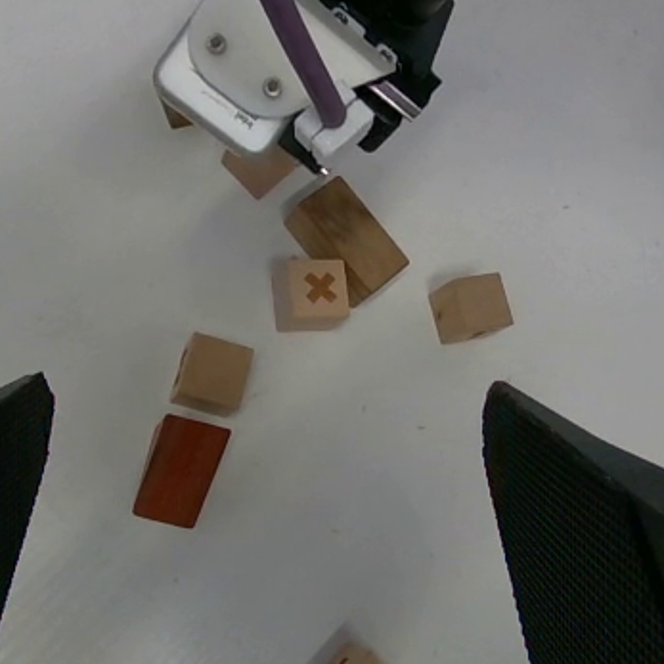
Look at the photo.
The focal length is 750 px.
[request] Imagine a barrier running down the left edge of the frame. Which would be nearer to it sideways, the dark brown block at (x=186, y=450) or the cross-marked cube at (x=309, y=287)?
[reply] The dark brown block
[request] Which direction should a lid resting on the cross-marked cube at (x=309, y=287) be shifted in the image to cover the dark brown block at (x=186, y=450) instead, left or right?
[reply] Left
